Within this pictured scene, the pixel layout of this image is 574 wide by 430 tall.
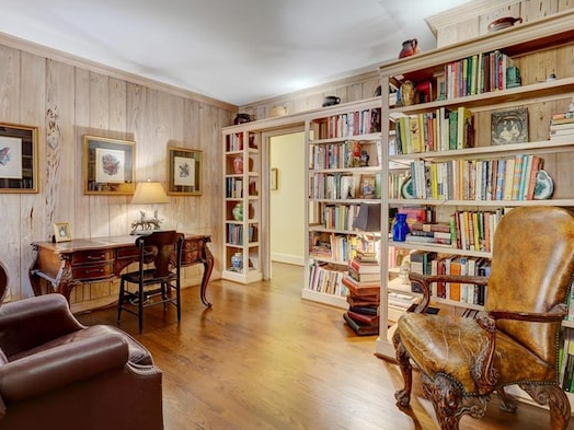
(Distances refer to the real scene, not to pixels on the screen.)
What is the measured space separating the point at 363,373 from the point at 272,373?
24.0 inches

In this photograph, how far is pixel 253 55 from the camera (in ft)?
10.4

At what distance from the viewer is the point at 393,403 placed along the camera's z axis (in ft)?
6.27

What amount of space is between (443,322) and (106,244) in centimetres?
262

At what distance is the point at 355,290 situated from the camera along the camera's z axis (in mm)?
3036

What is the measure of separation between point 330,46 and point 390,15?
634mm

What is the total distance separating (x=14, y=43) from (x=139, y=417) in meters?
3.25

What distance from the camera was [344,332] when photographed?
9.60 ft

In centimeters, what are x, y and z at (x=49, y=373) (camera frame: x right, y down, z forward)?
(-76, 51, 106)

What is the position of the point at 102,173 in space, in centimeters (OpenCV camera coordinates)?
(-193, -44, 345)

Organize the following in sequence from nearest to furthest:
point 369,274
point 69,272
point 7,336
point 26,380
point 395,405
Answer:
1. point 26,380
2. point 7,336
3. point 395,405
4. point 69,272
5. point 369,274

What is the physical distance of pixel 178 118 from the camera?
4.14 meters

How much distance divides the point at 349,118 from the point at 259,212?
1.86 m

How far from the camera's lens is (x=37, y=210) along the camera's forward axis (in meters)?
3.03

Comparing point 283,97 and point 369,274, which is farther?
point 283,97

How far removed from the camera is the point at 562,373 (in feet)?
6.03

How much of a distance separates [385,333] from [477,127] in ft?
5.30

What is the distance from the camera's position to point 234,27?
8.78ft

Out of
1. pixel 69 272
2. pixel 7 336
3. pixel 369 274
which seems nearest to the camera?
pixel 7 336

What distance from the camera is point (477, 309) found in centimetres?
210

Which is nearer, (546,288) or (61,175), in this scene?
(546,288)

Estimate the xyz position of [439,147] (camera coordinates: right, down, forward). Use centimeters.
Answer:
(103, -46, 225)

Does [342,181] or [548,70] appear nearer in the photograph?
[548,70]
